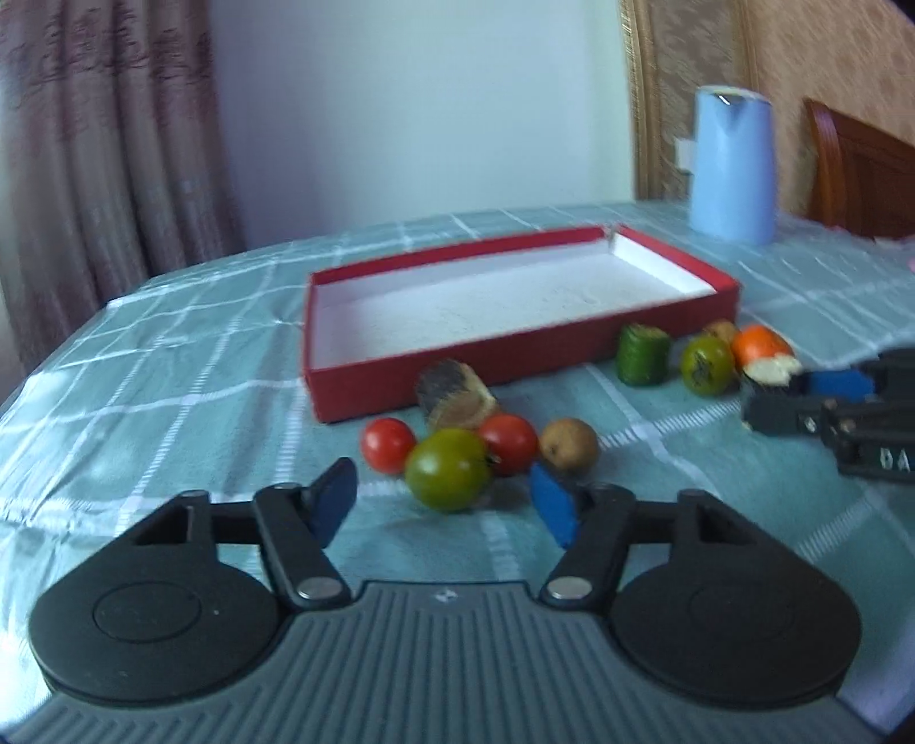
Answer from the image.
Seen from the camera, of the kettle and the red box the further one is the kettle.
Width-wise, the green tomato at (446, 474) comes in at 1.2 inches.
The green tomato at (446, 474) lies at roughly 6.1 inches from the camera.
